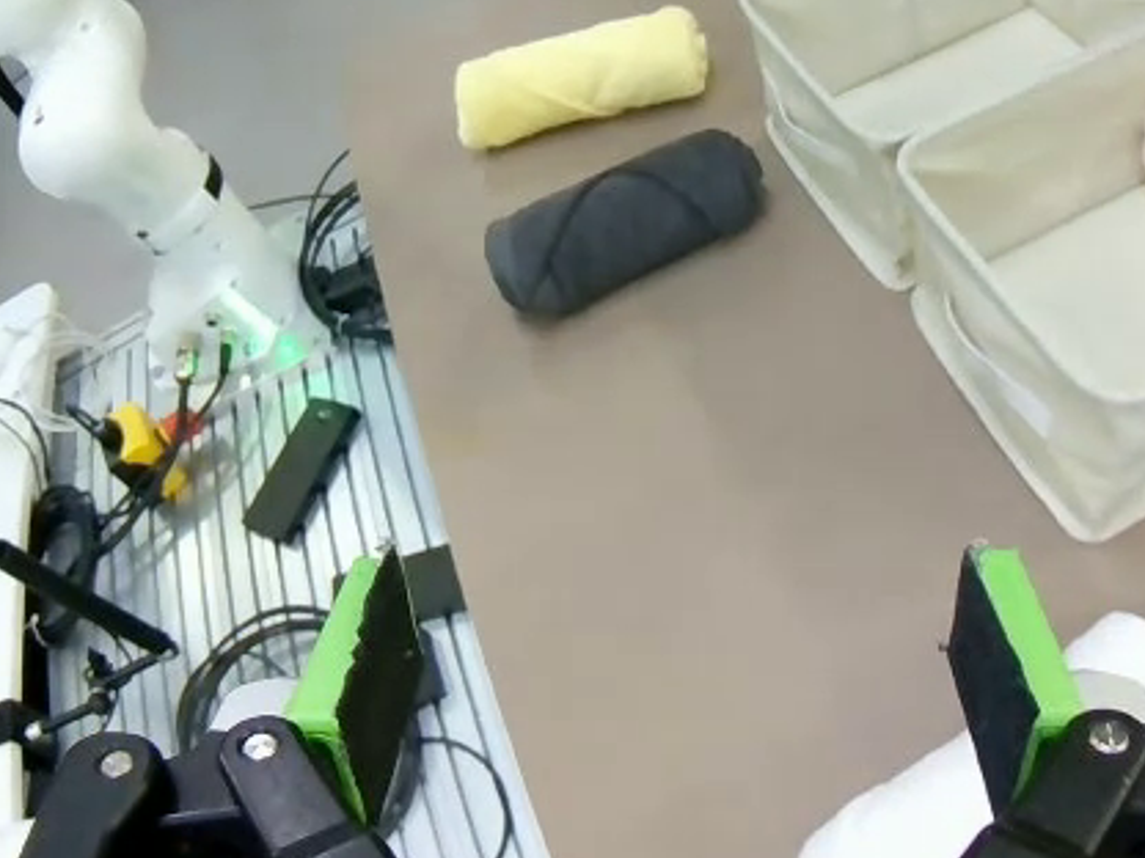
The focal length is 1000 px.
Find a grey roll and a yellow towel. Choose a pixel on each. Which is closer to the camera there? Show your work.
Grey roll: at (615, 226), depth ≈ 71.4 cm
Yellow towel: at (615, 67), depth ≈ 83.4 cm
Compare the depths: 71.4 < 83.4
Closer: grey roll
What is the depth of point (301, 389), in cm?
98.8
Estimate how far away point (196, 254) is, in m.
0.933
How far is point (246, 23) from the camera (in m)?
3.136
